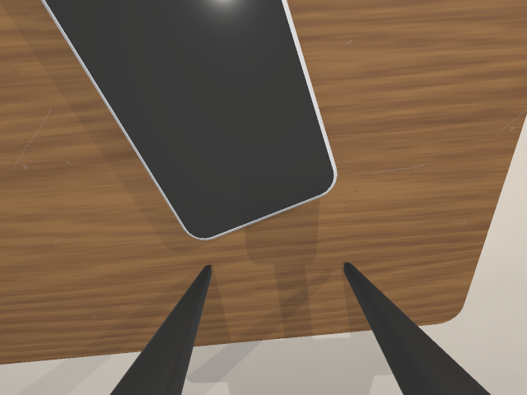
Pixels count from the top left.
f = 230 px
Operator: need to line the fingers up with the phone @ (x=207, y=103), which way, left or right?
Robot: left
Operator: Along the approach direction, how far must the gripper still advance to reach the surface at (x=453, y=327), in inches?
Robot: 0.3 in
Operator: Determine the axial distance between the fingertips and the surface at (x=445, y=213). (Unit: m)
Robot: 0.005 m
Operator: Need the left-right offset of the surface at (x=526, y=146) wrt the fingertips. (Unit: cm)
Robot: 11.6 cm to the right
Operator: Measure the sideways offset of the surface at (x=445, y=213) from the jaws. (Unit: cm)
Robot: 8.7 cm to the right
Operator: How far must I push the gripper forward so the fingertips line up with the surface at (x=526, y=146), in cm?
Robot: 0.6 cm
